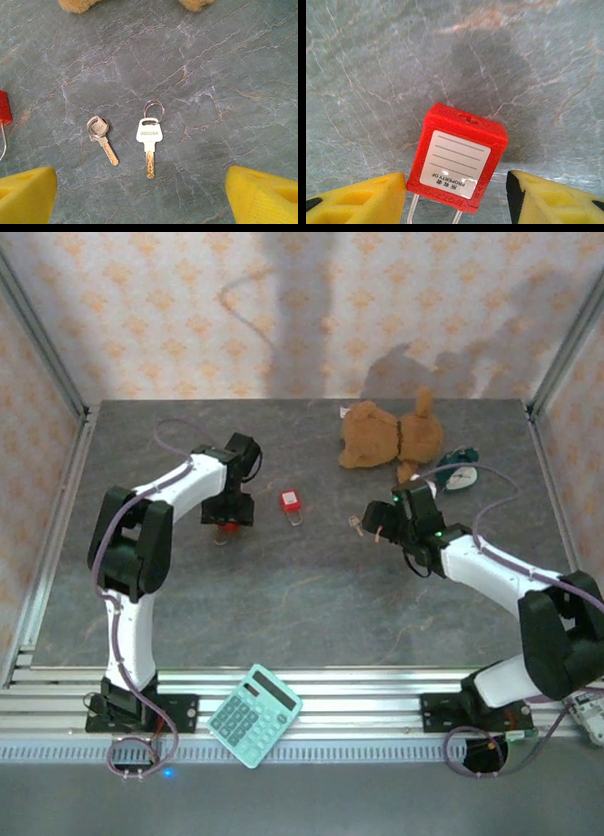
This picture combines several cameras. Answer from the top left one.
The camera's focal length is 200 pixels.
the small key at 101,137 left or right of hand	left
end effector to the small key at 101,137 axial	3 in
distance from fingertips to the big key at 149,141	3 in
